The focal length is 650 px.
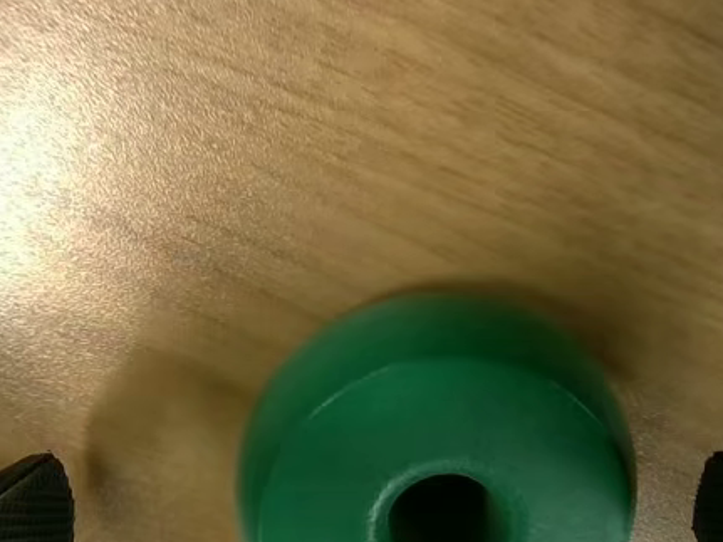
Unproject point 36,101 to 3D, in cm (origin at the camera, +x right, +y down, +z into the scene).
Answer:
(-4.5, -2.4, 9.1)

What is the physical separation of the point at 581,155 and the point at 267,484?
6.4cm

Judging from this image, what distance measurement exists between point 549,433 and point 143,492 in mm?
66

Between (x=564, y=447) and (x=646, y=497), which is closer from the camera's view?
(x=564, y=447)

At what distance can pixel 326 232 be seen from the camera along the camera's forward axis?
0.318 feet

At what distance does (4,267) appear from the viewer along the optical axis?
0.318 feet

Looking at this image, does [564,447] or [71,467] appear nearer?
[564,447]

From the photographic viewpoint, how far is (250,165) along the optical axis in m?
0.09

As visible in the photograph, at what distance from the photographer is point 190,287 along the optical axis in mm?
98

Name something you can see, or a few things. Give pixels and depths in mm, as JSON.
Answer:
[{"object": "table", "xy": [525, 64], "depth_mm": 91}]

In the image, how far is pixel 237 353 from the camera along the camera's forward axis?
0.10m

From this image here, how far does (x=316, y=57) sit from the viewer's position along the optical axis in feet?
0.30

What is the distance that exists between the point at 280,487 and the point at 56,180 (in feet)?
0.18

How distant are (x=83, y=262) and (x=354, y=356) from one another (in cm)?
4.3

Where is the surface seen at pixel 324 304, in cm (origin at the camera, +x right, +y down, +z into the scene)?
(-0.6, 0.5, 10.0)

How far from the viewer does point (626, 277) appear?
101 millimetres

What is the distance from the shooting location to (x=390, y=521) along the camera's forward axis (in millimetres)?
92
